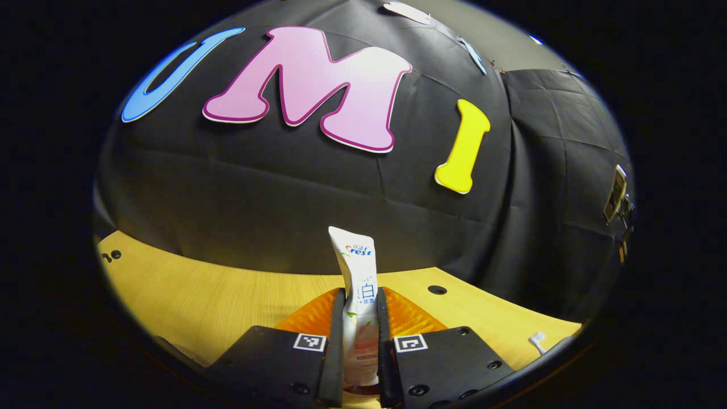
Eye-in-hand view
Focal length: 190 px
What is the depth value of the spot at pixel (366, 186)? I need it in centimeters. 33.5 cm
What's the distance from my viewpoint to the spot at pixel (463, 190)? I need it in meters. 0.451 m
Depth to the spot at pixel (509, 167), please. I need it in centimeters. 56.8 cm
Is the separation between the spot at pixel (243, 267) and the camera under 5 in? no
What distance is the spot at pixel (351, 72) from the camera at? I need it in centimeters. 25.0 cm
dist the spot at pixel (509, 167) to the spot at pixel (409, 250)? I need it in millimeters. 606 mm
